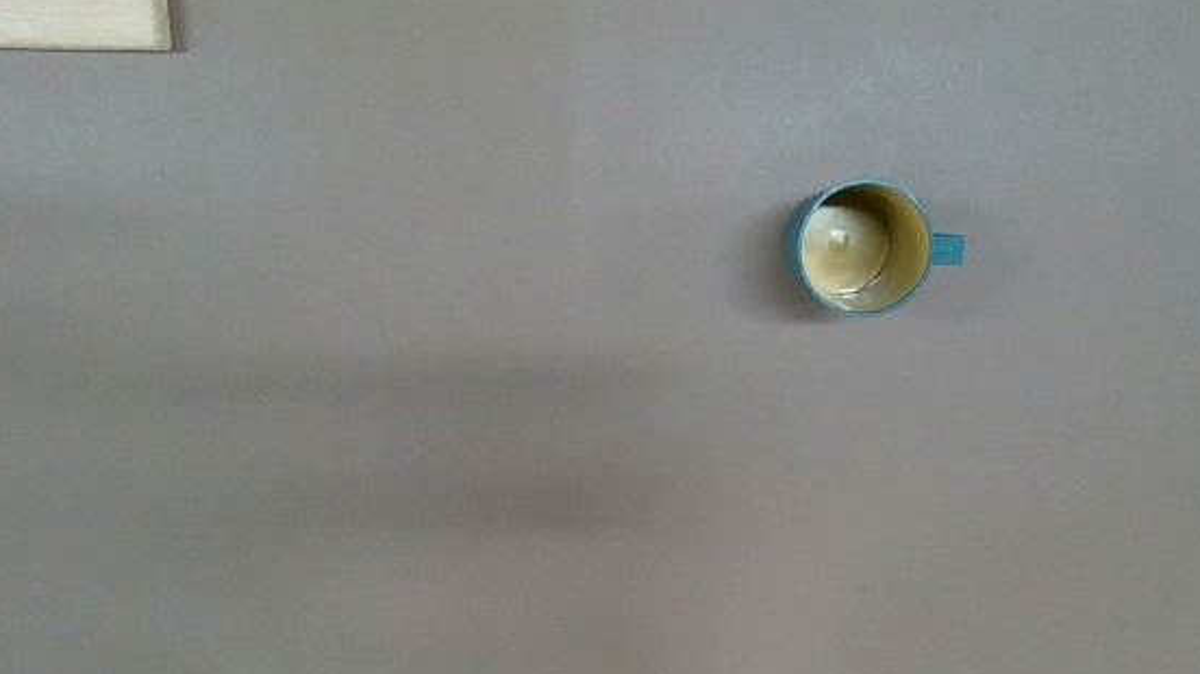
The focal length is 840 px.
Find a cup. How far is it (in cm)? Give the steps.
Position in the image: (861, 242)
Edges: (806, 286), (921, 204)
Size in the image = √((921 − 806)² + (286 − 204)²) = 141 px
Real size ≈ 10.0 cm
Depth = focal length × real size / size in the image = 840 × 10.0 / 141 = 59.6 cm
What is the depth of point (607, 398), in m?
0.63
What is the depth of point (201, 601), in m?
0.67
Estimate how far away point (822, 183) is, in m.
0.59
